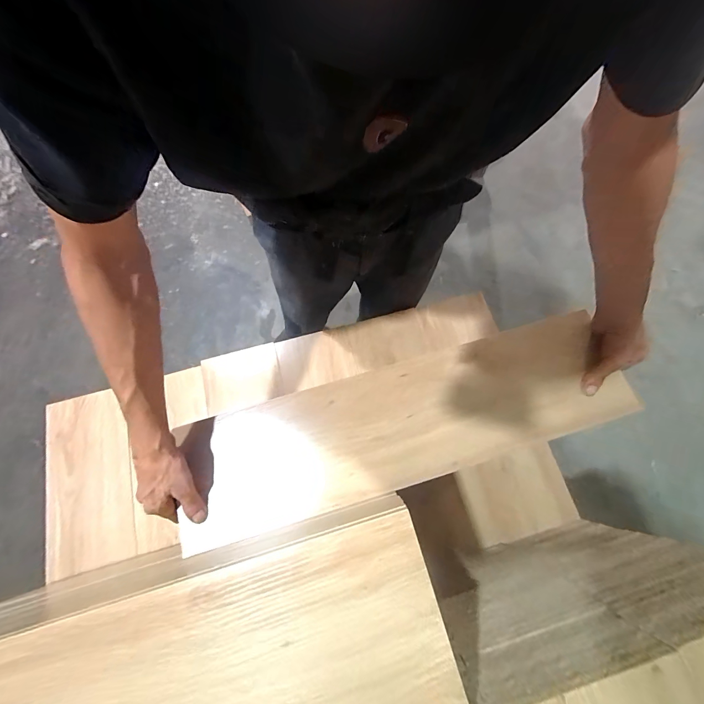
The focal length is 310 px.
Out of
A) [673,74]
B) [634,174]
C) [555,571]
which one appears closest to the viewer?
[673,74]

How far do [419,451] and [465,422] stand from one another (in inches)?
3.24

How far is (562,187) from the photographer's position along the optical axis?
4.035ft

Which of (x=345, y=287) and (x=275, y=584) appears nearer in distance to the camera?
(x=275, y=584)

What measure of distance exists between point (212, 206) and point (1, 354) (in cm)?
112.3

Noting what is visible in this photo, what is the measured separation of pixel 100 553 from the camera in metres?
0.615

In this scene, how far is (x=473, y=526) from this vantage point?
627 mm

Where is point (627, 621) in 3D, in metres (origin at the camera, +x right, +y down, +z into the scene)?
(0.291, 0.284, 0.330)

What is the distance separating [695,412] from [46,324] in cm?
263.5

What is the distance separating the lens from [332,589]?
0.969 feet

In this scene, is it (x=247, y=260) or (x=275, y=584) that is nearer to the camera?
(x=275, y=584)

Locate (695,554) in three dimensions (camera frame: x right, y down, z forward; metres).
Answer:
(0.441, 0.260, 0.402)

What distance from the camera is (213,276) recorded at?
1.476 meters

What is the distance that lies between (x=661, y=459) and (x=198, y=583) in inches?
58.97

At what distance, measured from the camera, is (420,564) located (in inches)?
11.74

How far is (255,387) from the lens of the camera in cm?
74.1

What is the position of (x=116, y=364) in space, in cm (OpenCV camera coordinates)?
(-25.6, 1.4, 34.1)

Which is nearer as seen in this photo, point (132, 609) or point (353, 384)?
point (132, 609)

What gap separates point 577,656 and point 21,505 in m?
1.715

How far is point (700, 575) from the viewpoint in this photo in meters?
0.352

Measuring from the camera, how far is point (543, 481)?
650 mm

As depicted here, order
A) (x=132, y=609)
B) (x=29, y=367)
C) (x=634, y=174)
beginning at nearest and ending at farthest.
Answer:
(x=132, y=609) < (x=634, y=174) < (x=29, y=367)

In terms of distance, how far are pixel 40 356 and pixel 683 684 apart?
6.383 feet
